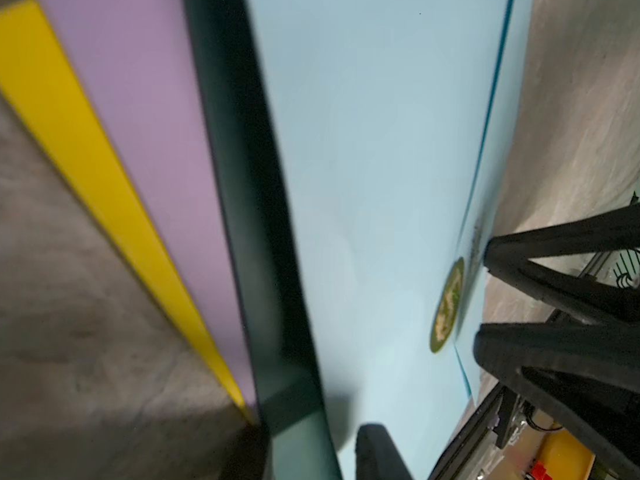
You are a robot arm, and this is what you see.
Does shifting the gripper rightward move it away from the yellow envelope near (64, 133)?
Yes.
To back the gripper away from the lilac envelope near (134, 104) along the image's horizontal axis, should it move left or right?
Right.
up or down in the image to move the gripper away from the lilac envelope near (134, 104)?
Down.
